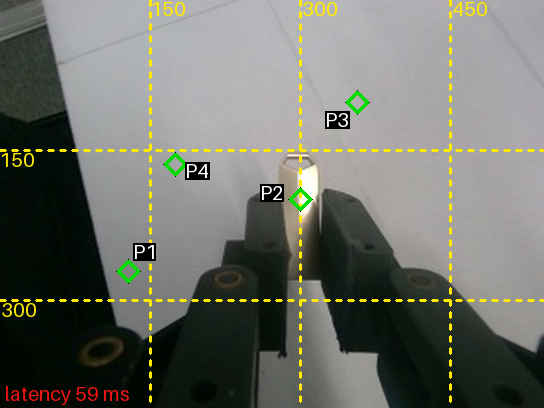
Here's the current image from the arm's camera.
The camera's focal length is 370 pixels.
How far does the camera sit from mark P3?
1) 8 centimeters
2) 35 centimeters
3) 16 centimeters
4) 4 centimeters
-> 3
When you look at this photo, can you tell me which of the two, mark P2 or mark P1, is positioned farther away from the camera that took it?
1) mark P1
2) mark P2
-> 1
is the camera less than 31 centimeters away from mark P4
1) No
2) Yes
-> 2
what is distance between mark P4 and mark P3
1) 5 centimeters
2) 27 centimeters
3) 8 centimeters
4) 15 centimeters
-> 3
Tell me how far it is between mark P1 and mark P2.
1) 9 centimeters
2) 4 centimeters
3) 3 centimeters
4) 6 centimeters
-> 1
